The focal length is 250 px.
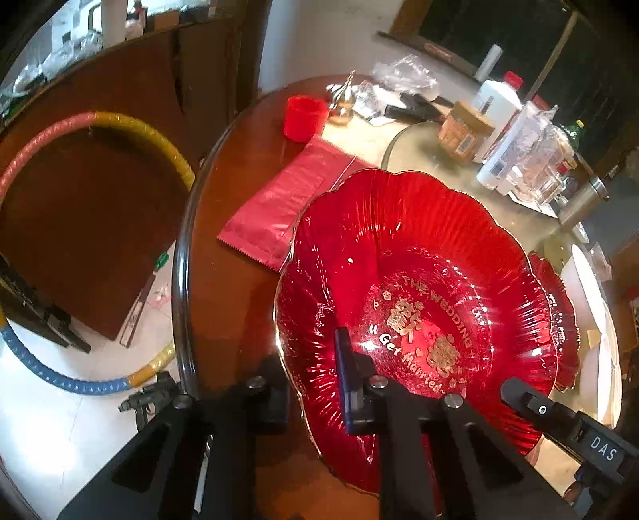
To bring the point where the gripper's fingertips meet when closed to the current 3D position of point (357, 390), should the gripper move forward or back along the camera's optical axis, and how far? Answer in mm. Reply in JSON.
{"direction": "back", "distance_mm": 57}

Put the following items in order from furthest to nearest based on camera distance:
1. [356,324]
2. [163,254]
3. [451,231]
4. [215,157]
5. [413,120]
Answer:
[163,254]
[413,120]
[215,157]
[451,231]
[356,324]

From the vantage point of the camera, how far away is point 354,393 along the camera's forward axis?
0.238 ft

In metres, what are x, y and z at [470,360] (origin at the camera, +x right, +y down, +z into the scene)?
(0.112, 0.066, 0.146)

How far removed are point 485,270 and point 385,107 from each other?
34.3 cm

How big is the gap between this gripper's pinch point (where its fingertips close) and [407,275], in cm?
8.0

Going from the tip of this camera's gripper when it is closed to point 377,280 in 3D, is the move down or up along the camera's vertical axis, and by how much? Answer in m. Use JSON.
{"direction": "up", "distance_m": 0.028}

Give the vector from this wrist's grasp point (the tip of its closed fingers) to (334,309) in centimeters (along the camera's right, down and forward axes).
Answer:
(1.0, -1.3, 0.2)

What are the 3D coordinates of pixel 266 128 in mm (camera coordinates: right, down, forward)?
(-64, -179, 269)

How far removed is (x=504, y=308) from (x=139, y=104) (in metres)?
1.022

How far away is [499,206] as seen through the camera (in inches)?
13.02

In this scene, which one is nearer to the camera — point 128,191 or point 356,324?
point 356,324

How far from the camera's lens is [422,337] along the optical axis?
151 mm

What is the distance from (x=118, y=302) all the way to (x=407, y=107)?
109.5 centimetres

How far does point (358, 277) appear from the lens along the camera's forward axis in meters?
0.149

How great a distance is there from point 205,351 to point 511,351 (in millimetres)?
219

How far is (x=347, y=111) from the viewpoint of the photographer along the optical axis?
30.5cm

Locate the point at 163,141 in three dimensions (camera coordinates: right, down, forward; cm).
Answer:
(-50.8, -42.9, 61.7)

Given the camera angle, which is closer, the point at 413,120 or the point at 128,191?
the point at 413,120

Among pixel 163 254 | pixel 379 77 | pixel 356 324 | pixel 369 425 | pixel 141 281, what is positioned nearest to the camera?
pixel 369 425

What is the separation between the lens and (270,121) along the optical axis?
280 millimetres

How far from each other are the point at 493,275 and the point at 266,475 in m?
0.222

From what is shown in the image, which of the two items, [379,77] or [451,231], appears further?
[379,77]

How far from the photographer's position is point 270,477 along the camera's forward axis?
11.3 centimetres

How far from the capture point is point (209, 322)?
0.153 meters

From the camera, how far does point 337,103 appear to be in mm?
296

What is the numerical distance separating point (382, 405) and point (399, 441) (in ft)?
0.058
